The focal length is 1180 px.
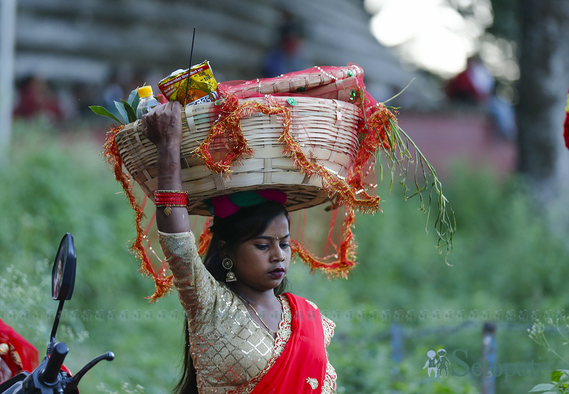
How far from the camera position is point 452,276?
14.4 metres

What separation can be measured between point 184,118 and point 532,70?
13276mm

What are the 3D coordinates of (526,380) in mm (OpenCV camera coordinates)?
(2093, 1584, 10227)

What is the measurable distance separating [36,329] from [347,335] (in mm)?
3745

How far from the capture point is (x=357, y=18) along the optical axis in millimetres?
30609

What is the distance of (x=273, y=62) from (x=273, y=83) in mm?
12955

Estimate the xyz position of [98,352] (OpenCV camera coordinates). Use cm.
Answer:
(-158, 132, 1004)

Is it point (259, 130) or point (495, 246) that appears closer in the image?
point (259, 130)

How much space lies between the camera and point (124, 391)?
8.73m

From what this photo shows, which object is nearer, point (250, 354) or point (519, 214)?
point (250, 354)

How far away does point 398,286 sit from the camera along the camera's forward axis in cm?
1401

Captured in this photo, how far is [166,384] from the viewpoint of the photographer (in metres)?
9.53

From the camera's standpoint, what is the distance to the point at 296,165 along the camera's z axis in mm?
4512

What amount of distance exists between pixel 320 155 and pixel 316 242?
7888 mm

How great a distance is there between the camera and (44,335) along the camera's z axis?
7020mm

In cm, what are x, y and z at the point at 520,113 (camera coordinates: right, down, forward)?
(346, -123, 1737)

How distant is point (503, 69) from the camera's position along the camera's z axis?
3259cm

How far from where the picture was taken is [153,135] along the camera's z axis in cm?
432

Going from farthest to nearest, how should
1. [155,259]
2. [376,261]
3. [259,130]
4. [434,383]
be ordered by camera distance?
[376,261], [155,259], [434,383], [259,130]

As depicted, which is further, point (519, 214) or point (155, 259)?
point (519, 214)

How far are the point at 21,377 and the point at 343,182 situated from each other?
149cm

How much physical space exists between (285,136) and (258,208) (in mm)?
685

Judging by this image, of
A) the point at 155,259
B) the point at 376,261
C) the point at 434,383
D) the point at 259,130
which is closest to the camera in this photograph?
the point at 259,130
